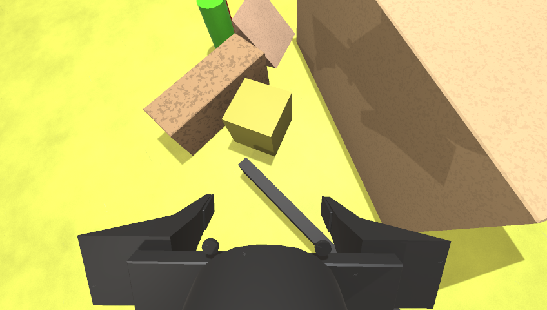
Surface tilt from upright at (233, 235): 90°
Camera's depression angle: 69°
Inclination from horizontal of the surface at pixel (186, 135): 90°
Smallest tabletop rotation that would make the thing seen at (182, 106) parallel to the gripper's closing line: 48°
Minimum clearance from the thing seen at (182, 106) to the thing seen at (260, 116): 0.006 m
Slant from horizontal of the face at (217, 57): 0°
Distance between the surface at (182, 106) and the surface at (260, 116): 0.078 m
